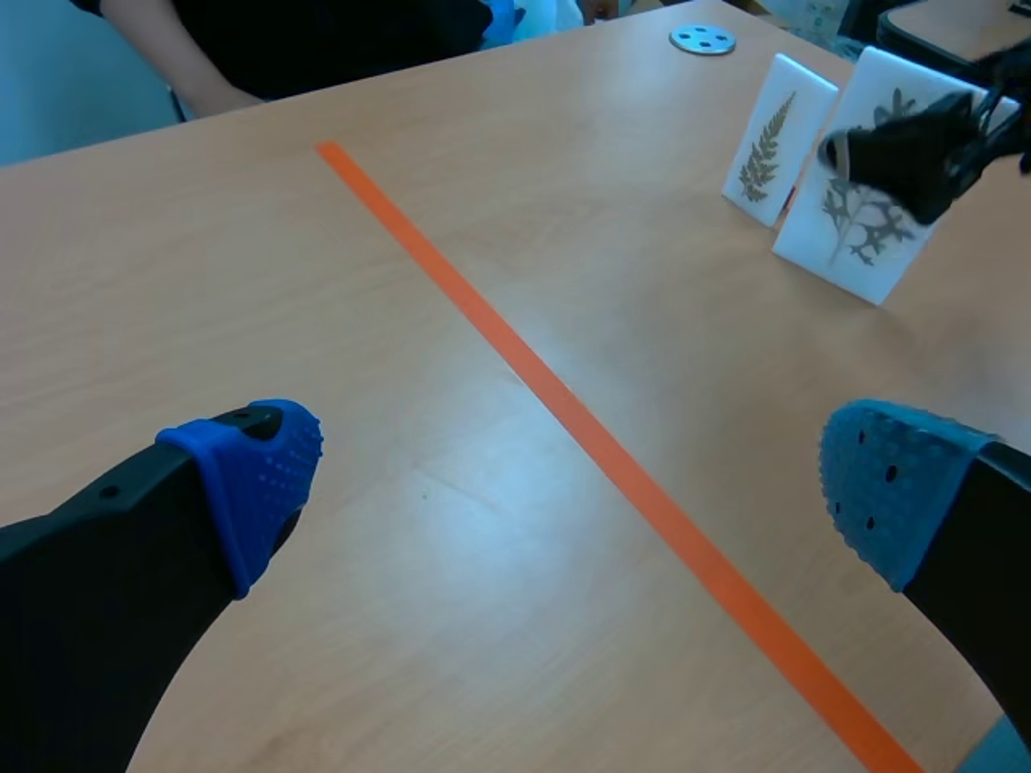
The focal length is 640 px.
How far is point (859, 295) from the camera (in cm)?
46.3
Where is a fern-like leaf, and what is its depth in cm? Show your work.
Position in the image: (772, 129)
Opposite edges: (748, 196), (795, 92)
Size in pixels = sqrt((795 - 748)**2 + (196 - 92)**2) = 114 px
Actual size ~ 8.3 cm
Depth = focal length * actual size / size in pixels = 640 * 8.3 / 114 = 46.6 cm
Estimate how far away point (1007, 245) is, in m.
0.518
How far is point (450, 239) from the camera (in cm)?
47.4
